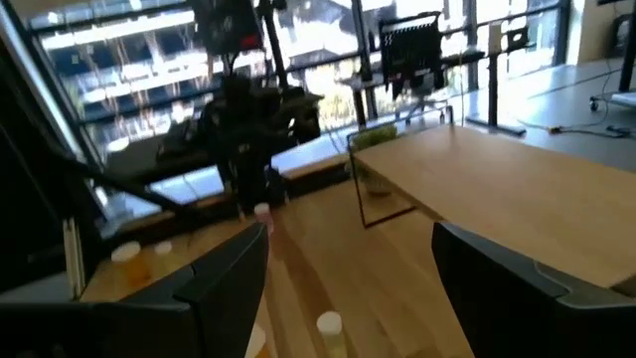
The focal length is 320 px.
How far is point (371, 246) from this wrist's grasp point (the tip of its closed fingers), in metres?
0.45

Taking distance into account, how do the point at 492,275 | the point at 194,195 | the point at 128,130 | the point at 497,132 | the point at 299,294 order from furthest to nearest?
the point at 128,130 > the point at 497,132 > the point at 194,195 > the point at 299,294 > the point at 492,275

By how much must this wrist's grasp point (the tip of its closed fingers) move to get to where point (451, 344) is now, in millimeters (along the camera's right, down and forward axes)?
(130, 164, 246)

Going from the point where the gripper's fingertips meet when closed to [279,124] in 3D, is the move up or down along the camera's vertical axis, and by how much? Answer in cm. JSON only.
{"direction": "up", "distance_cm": 11.2}

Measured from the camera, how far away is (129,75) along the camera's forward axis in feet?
9.92

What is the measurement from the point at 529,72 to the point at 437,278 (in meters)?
4.82

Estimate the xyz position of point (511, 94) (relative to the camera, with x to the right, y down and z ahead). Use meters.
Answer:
(2.198, -1.002, 3.776)

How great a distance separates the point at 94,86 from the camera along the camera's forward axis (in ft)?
9.76

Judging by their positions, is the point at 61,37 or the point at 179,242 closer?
the point at 179,242

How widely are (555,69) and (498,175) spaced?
512.9 cm

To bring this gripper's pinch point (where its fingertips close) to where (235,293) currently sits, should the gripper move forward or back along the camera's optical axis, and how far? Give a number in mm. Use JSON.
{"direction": "back", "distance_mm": 33}

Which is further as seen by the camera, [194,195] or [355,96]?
[355,96]

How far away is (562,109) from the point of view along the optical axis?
3.07m

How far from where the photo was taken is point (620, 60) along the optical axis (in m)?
3.82

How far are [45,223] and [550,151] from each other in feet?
2.82

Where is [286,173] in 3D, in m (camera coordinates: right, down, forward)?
(-0.106, -0.017, 0.888)

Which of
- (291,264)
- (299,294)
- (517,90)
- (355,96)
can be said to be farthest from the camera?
(517,90)

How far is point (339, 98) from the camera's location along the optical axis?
3.14 meters

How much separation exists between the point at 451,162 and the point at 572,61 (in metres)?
4.88

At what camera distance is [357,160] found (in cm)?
51.6

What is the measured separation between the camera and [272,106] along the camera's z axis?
0.59 metres

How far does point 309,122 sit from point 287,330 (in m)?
0.34

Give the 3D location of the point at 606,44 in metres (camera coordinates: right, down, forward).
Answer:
(3.419, -1.648, 3.878)

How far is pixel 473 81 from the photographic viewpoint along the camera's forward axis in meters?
3.55

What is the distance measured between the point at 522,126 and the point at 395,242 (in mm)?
2981

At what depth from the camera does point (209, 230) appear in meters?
0.70

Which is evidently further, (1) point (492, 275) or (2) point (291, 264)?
(2) point (291, 264)
